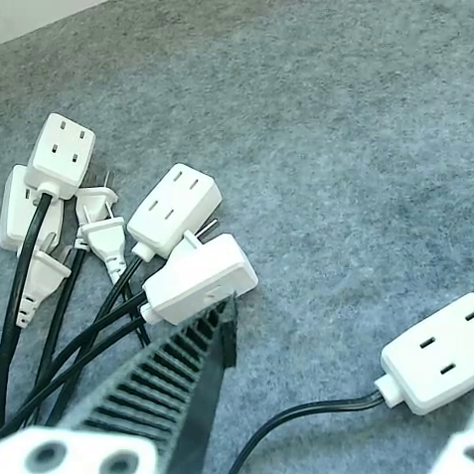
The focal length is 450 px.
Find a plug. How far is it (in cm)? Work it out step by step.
Position in the image: (185, 196)
Edges: (137, 255), (204, 175)
Size in the image = √((204 − 137)² + (255 − 175)²) = 104 px
Physical size ≈ 5.8 cm
Depth = focal length × physical size ÷ size in the image = 450 × 5.8 ÷ 104 = 25.1 cm
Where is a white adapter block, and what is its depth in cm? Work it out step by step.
Position in the image: (212, 272)
Edges: (147, 296), (242, 252)
Size in the image = √((242 − 147)² + (296 − 252)²) = 105 px
Physical size ≈ 5.0 cm
Depth = focal length × physical size ÷ size in the image = 450 × 5.0 ÷ 105 = 21.4 cm
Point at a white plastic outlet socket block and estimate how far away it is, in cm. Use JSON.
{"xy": [17, 208], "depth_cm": 26.9}
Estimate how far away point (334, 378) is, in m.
0.214
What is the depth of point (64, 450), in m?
0.075
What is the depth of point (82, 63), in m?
0.384
